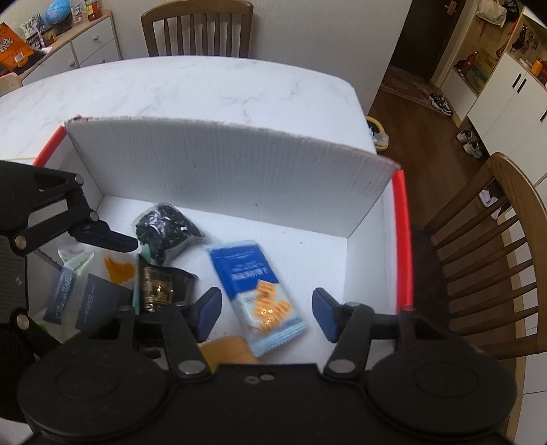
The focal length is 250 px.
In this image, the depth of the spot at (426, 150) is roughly 59.6 inches.
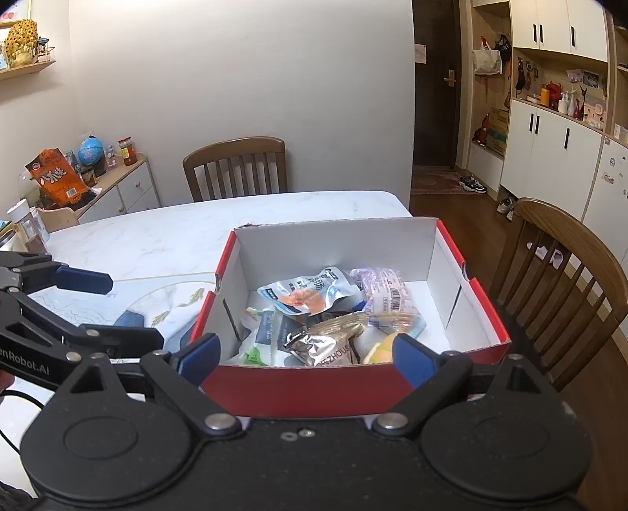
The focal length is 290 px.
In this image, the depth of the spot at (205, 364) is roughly 4.2 inches.
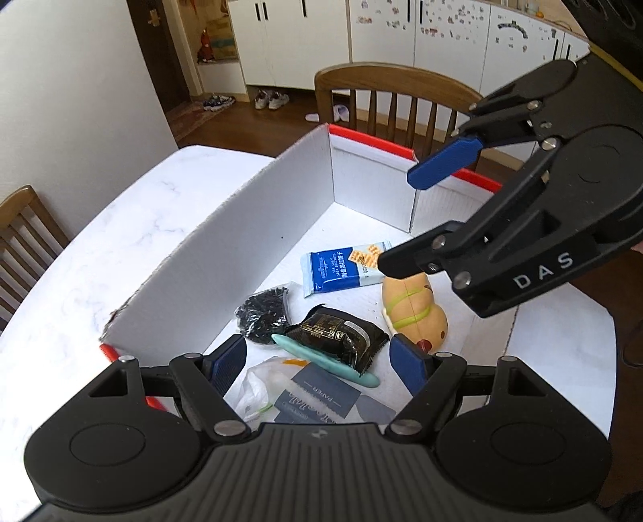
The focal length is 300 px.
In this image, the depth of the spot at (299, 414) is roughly 6.6 inches.
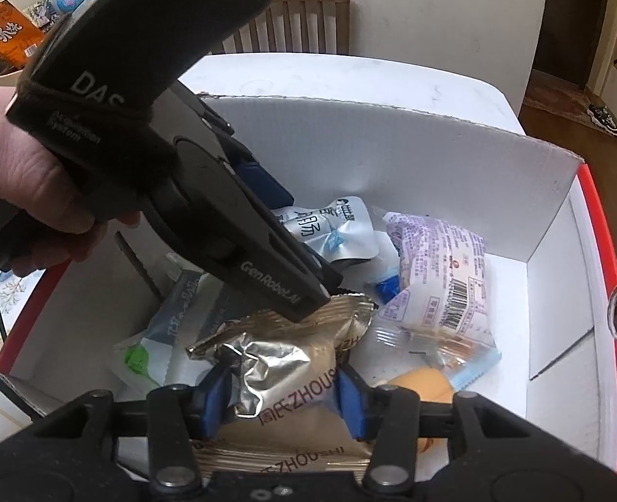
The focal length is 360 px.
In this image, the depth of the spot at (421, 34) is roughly 37.7 inches.
